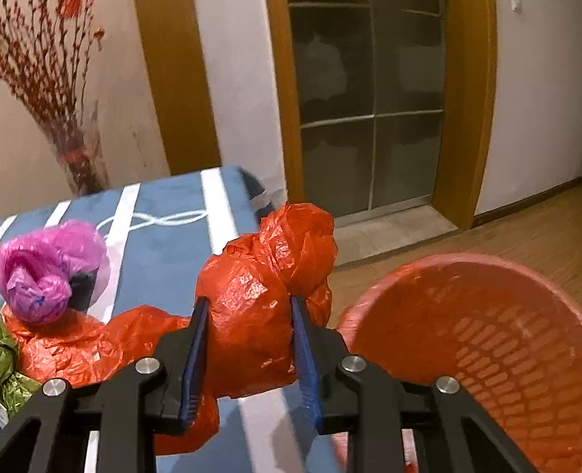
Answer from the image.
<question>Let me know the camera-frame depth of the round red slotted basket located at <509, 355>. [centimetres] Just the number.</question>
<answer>29.6</answer>
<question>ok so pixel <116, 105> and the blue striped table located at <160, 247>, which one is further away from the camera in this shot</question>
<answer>pixel <116, 105></answer>
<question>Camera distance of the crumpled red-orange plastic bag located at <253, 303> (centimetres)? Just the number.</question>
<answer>10.8</answer>
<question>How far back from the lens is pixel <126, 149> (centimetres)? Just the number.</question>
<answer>81.5</answer>
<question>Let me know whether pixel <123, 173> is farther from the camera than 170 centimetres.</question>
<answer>nope</answer>
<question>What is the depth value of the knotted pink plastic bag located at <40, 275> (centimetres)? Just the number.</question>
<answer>20.1</answer>
